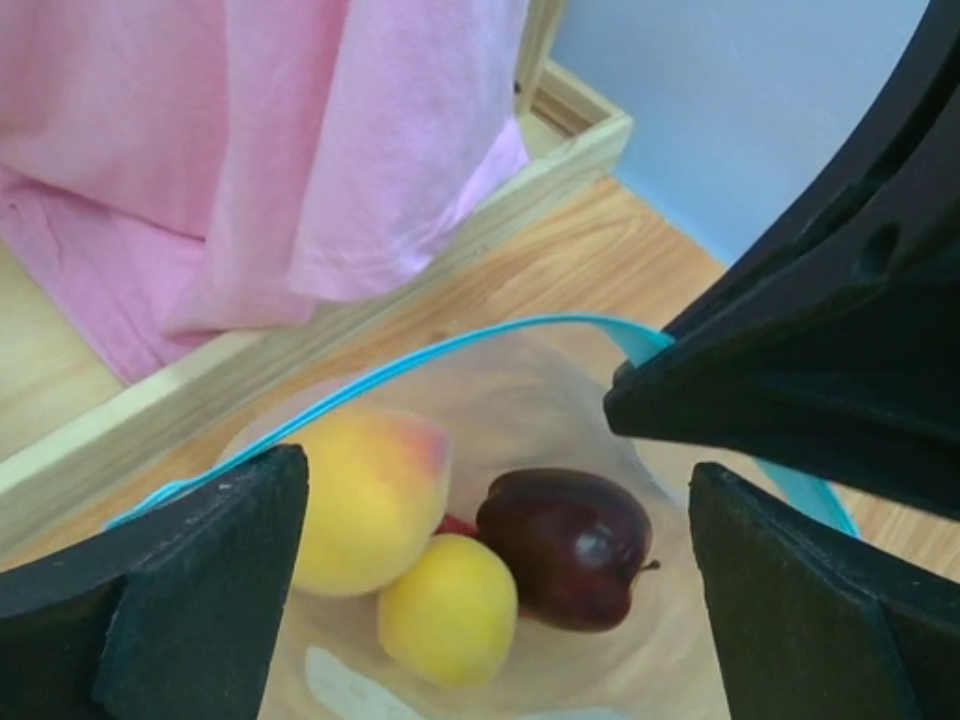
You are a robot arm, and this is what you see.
<question>Could you tell me whether the fruit seen at <448, 612> would fit into a gap 10 cm wide?</question>
<answer>Yep.</answer>
<question>What's the camera's distance to the fruit seen at <448, 612>? Tell me briefly.</question>
<answer>The depth of the fruit seen at <448, 612> is 28.9 cm.</answer>
